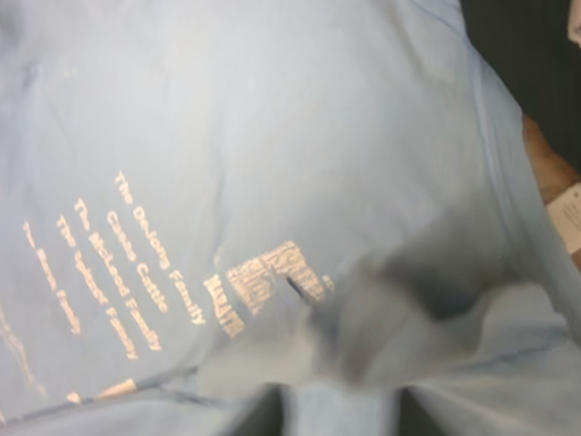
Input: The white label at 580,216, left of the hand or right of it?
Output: right
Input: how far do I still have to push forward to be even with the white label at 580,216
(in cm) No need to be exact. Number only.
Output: 13
